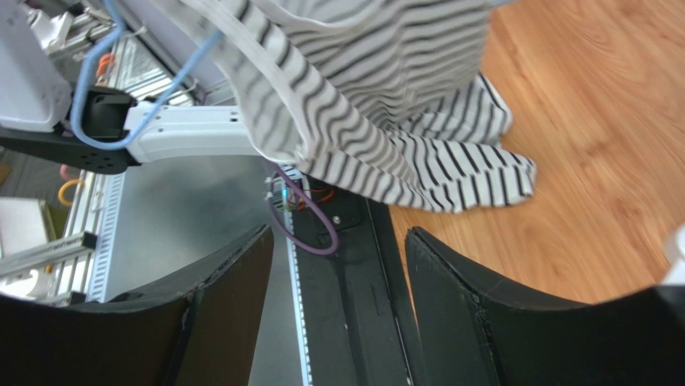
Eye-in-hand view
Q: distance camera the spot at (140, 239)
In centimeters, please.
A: 61.0 centimeters.
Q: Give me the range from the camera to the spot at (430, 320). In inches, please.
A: About 4.1 inches.
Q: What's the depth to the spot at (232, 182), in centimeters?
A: I'd estimate 60.6 centimeters.
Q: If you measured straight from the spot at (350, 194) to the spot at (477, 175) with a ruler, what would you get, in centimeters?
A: About 17.8 centimeters.
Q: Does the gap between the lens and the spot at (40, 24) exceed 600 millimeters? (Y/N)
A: Y
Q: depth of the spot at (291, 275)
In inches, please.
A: 19.2 inches from the camera.
